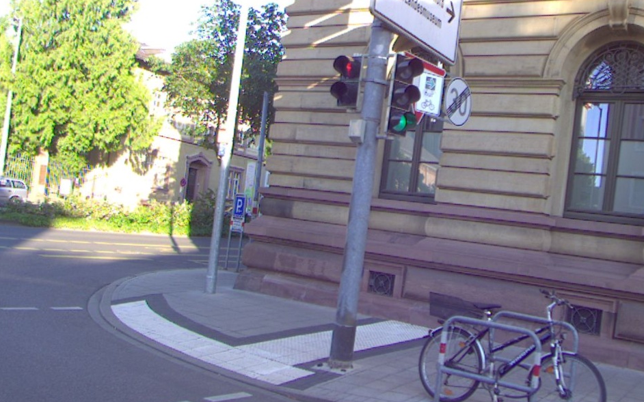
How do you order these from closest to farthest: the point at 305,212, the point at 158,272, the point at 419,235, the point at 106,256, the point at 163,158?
the point at 419,235
the point at 305,212
the point at 158,272
the point at 106,256
the point at 163,158

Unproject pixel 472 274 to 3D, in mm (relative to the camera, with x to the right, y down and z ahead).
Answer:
(2160, 1013, 9500)

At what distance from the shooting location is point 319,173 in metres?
11.3

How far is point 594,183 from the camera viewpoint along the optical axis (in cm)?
932

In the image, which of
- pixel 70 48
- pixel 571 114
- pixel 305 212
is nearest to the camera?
pixel 571 114

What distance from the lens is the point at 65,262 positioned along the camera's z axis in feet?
47.6

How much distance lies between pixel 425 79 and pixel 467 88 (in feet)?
5.22

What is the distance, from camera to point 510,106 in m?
9.44

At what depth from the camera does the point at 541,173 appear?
913 cm

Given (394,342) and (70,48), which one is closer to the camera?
(394,342)

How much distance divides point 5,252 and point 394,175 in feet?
27.8

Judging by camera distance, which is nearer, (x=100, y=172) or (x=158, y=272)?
(x=158, y=272)

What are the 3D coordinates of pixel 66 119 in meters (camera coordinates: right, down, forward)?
(-15.27, -4.69, 42.35)

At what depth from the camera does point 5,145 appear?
39.9 metres

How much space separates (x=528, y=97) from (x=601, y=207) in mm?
1828

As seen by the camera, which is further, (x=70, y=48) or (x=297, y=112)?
(x=70, y=48)

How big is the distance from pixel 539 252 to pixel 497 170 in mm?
1300

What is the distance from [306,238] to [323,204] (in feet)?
2.01

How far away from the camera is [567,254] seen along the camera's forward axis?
9157mm

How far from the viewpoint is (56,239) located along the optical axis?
19211 millimetres

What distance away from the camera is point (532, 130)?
30.4 feet

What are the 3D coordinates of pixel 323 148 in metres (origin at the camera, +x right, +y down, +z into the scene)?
(0.03, -0.85, 11.37)

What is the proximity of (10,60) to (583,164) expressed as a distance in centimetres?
3945
